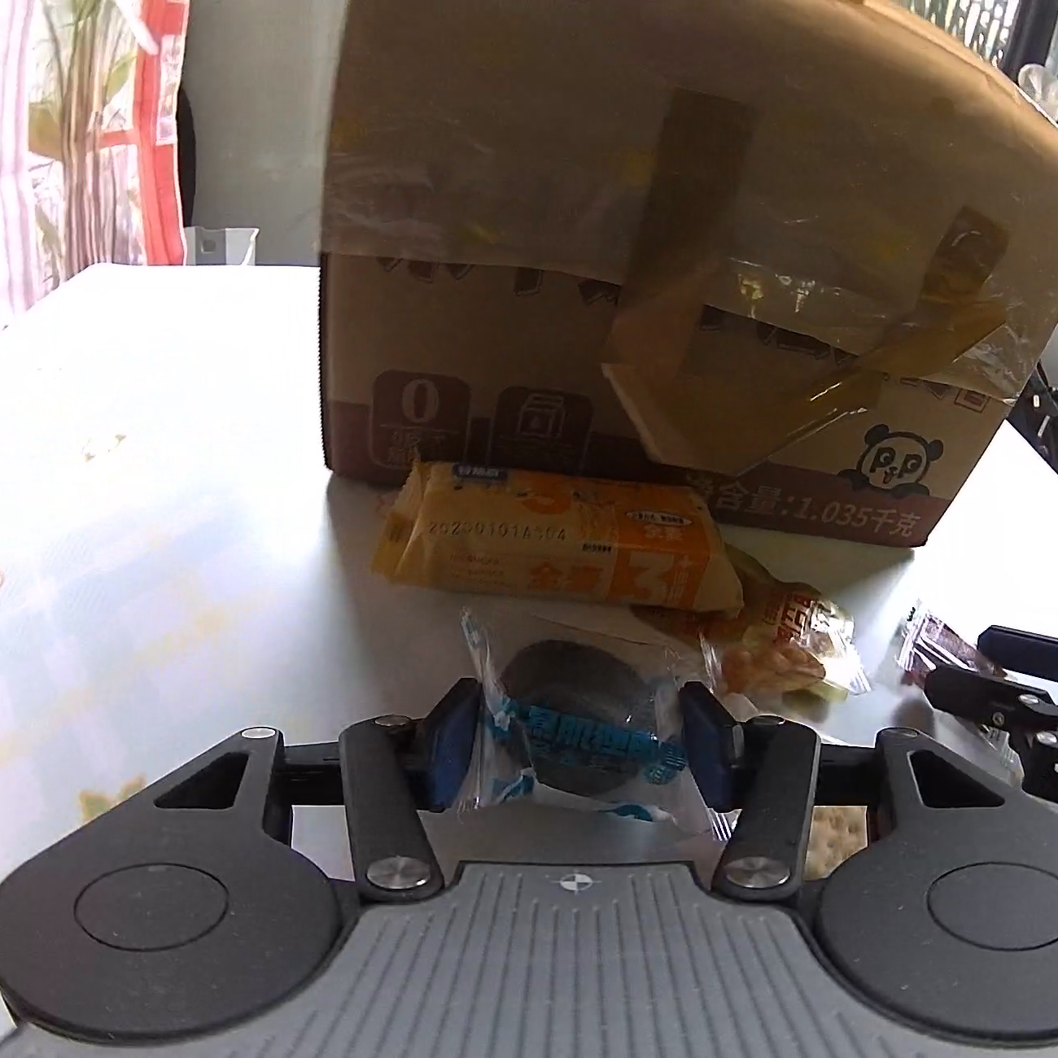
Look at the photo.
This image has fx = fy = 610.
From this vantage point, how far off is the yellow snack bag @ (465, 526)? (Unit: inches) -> Looks like 7 inches.
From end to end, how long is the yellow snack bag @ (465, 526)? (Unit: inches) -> I'd say 5 inches.
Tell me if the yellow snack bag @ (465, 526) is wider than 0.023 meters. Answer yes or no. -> yes
